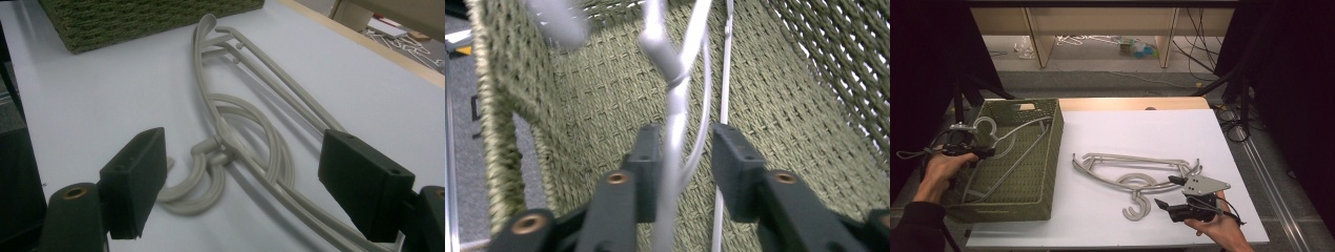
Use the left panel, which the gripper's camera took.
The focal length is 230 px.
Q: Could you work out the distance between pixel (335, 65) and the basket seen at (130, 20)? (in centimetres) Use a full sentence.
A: Measured point to point, pixel (335, 65) and the basket seen at (130, 20) are 32.1 cm apart.
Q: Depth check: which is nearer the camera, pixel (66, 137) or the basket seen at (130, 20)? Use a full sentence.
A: Of pixel (66, 137) and the basket seen at (130, 20), the one in front from the camera's view is pixel (66, 137).
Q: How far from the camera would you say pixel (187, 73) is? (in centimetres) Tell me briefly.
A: The distance from the camera to pixel (187, 73) is 31.6 cm.
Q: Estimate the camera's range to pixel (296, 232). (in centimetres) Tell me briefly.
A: Pixel (296, 232) has a depth from the camera of 18.8 cm.
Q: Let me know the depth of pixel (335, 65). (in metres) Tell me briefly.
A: Along the camera's viewing axis, pixel (335, 65) is 0.360 m out.
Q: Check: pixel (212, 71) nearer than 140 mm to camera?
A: No.
